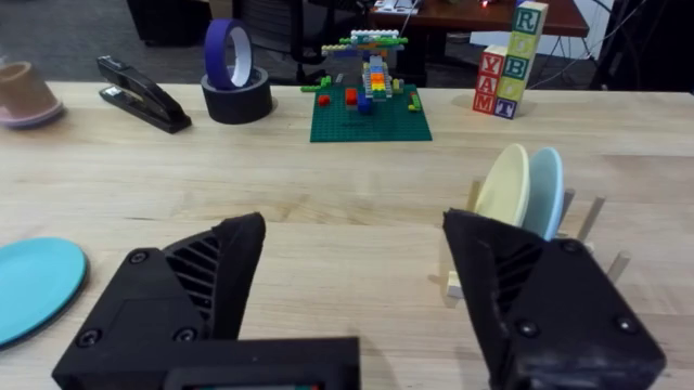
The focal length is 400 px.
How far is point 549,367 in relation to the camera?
0.10 m

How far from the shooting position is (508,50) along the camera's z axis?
1.688 ft

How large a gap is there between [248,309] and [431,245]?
176mm

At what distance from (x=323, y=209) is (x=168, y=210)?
0.16 metres

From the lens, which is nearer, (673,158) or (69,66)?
(673,158)

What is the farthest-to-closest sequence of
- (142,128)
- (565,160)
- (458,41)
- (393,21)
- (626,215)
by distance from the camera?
1. (458,41)
2. (393,21)
3. (142,128)
4. (565,160)
5. (626,215)

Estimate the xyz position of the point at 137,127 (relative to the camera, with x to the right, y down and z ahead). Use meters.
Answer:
(-0.297, -0.086, 0.549)

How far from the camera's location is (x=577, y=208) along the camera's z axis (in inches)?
16.66

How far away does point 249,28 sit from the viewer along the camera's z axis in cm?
198.6

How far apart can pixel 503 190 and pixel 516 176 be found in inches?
1.01

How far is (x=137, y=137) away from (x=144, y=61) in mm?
2983

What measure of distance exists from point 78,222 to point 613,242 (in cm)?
53.5

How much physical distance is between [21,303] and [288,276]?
21.8 cm

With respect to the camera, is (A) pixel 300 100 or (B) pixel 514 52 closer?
(B) pixel 514 52

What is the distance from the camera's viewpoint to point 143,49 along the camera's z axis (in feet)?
10.66

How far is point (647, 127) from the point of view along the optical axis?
55.0 centimetres

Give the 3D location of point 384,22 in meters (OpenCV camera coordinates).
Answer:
(0.108, -0.553, 1.307)

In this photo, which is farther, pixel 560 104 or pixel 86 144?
pixel 560 104

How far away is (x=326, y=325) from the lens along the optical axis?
1.039 ft

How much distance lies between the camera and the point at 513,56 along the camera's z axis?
51.5 cm

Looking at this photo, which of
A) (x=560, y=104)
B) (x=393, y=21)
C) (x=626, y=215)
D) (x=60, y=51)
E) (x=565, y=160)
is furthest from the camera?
(x=60, y=51)

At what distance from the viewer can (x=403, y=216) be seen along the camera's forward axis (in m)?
0.41

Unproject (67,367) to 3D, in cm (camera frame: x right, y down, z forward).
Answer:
(-7.1, 4.5, 9.9)
